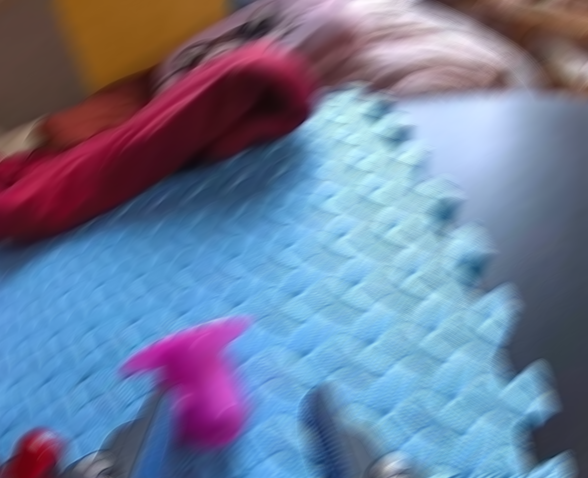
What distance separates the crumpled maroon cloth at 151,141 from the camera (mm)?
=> 256 mm
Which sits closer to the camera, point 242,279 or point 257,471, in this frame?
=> Point 257,471
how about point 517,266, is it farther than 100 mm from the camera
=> Yes
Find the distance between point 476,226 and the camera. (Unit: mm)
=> 213 mm
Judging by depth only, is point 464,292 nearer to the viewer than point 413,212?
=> Yes
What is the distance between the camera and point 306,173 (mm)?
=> 265 mm
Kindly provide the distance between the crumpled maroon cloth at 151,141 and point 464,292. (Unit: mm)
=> 231 mm
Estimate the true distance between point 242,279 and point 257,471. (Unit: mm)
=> 106 mm
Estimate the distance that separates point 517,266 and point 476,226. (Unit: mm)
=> 38 mm
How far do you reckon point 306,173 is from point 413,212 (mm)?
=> 83 mm
